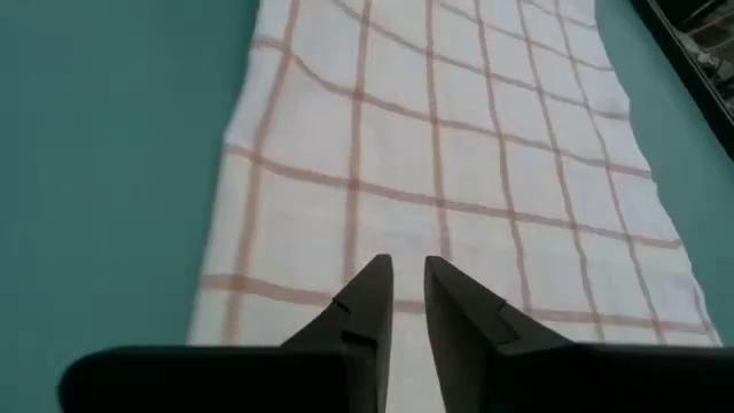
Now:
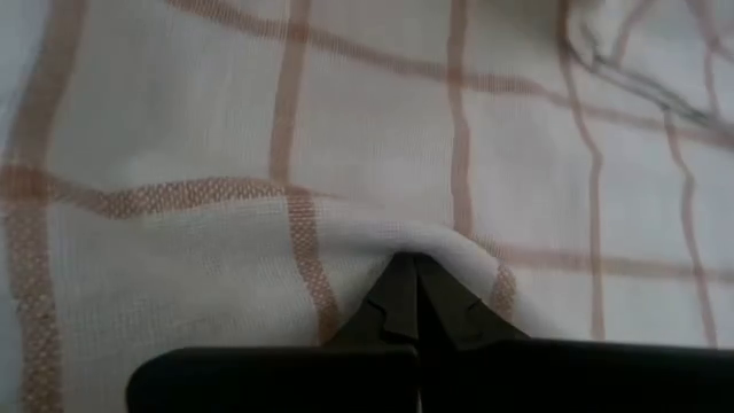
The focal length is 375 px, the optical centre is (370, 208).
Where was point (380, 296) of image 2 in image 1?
on the gripper
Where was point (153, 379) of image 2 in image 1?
on the gripper
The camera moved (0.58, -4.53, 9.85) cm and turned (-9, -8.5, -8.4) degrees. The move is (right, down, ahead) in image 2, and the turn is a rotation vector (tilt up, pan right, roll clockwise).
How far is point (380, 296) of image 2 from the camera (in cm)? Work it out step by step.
Match in image 1: it moves with the camera, so can't triangulate
Depth by eye ≈ 7.7 cm
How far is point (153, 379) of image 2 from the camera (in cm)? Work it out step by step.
Match in image 1: it moves with the camera, so can't triangulate
Depth by eye ≈ 3.5 cm
